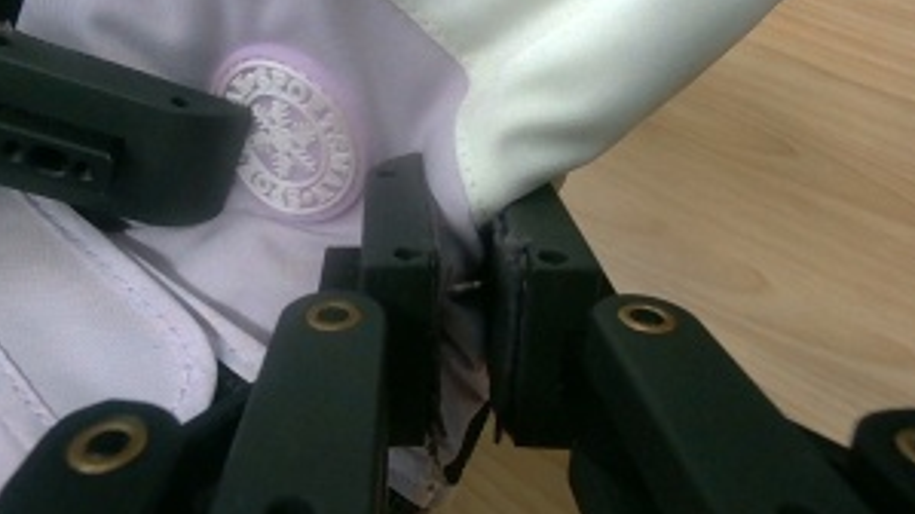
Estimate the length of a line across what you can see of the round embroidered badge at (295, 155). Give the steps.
Real size ≈ 2.4 cm
Endpoints: (273, 62), (310, 217)
Apparent size = √((310 - 273)² + (217 - 62)²) = 159 px
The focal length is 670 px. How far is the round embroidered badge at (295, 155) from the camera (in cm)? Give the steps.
Depth = focal length · real size / apparent size = 670 · 2.4 / 159 = 10.1 cm
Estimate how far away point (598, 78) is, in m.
0.084
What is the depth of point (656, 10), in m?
0.080
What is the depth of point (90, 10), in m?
0.093
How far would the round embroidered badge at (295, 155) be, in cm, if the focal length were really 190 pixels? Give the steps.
Depth = focal length · real size / apparent size = 190 · 2.4 / 159 = 2.9 cm
